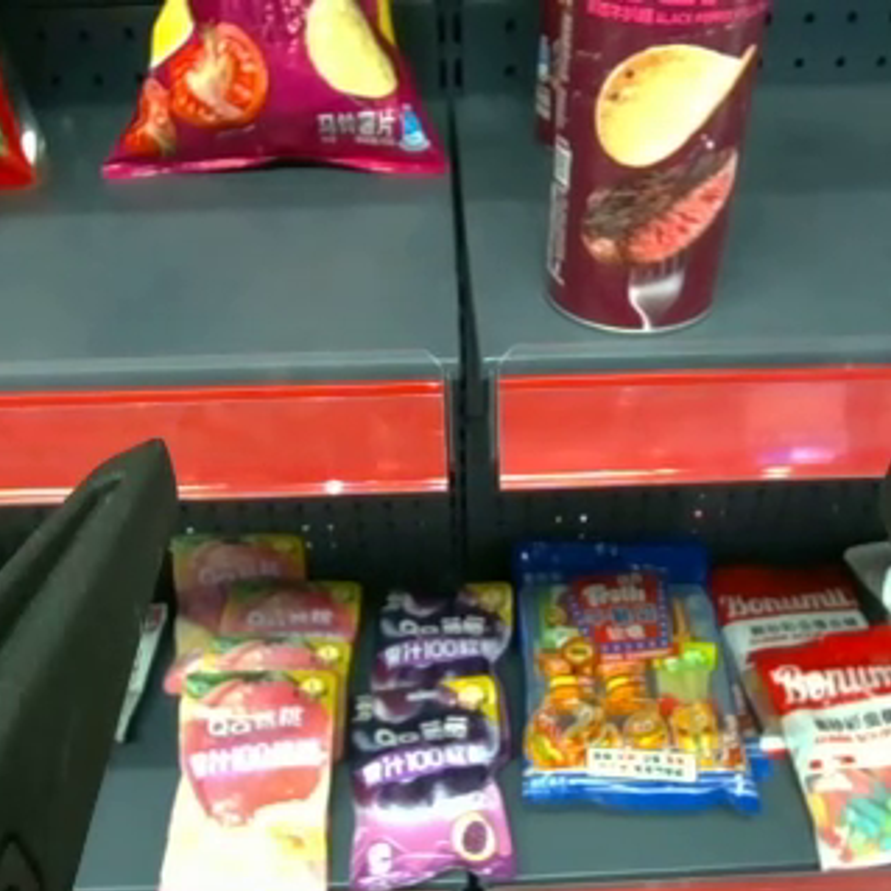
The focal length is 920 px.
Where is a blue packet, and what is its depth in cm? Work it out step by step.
Position in the image: (632, 674)
Endpoints: (526, 675), (733, 675)
Apparent span = 733 - 526 = 207 px
Physical span ≈ 15.5 cm
Distance = focal length × physical span / apparent span = 920 × 15.5 / 207 = 68.9 cm
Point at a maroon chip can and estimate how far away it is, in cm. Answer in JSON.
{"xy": [649, 155], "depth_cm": 29.8}
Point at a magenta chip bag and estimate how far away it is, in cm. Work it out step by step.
Position in the image: (272, 71)
Endpoints: (145, 89), (416, 84)
Apparent span = √((416 - 145)² + (89 - 84)²) = 271 px
Physical span ≈ 13.2 cm
Distance = focal length × physical span / apparent span = 920 × 13.2 / 271 = 44.8 cm
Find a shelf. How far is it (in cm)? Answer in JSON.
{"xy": [135, 280], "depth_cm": 37.8}
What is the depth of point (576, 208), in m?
0.32
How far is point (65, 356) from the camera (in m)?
0.33
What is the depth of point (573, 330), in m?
0.34
